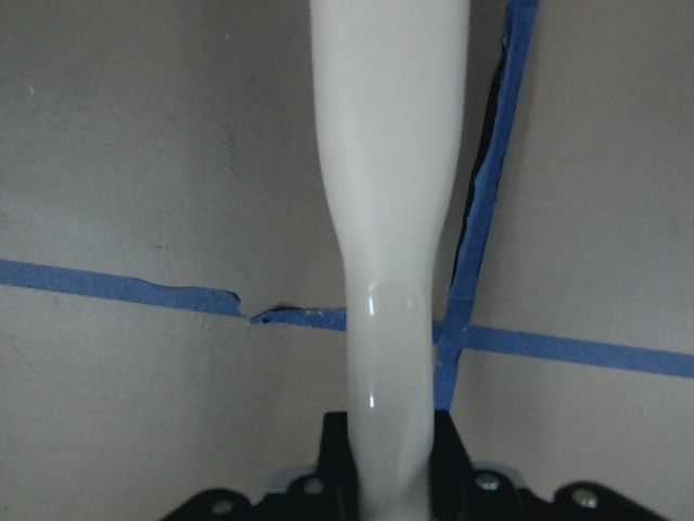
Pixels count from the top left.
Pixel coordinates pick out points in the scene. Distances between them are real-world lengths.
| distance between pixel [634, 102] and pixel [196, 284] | 171 millimeters |
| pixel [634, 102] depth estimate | 174 millimeters |
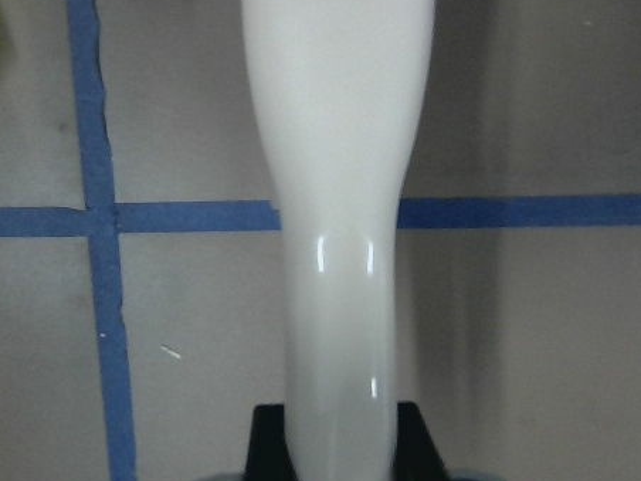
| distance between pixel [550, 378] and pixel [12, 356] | 179 millimeters |
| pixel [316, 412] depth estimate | 131 millimeters |
